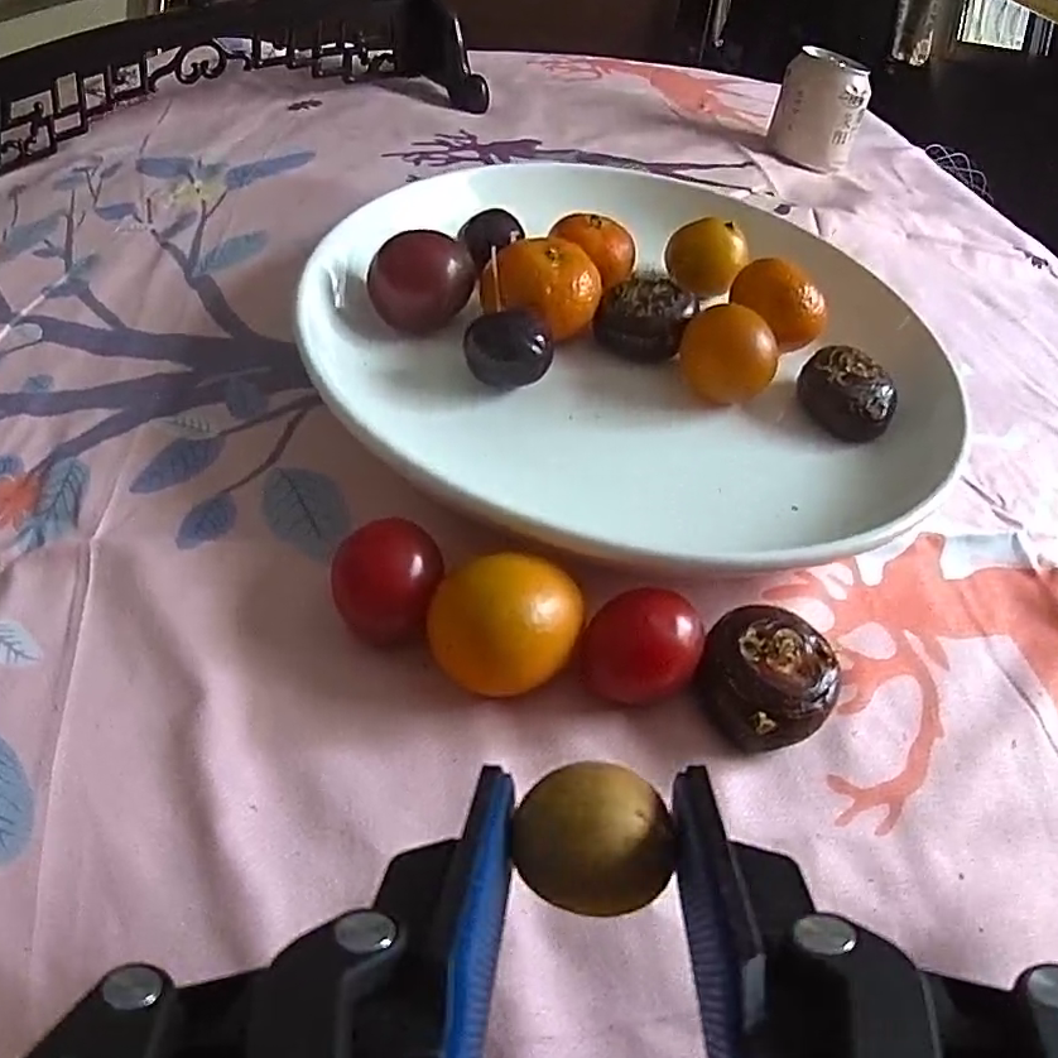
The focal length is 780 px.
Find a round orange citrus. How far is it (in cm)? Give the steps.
Location: (504, 625)
Endpoints: (429, 610), (577, 640)
Size in the image = sqrt((577 - 429)^2 + (640 - 610)^2) = 151 px
Real size ≈ 3.7 cm
Distance = focal length * real size / size in the image = 780 * 3.7 / 151 = 19.1 cm
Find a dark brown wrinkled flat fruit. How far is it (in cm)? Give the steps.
Location: (770, 676)
Endpoints: (723, 616), (808, 737)
Size in the image = sqrt((808 - 723)^2 + (737 - 616)^2) = 148 px
Real size ≈ 3.9 cm
Distance = focal length * real size / size in the image = 780 * 3.9 / 148 = 20.6 cm
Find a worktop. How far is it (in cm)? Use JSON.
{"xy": [110, 875], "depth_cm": 15.0}
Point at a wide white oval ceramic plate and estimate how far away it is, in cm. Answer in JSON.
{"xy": [590, 471], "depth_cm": 24.9}
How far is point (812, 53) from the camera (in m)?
0.451
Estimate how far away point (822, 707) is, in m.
0.195
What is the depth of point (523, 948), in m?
0.161
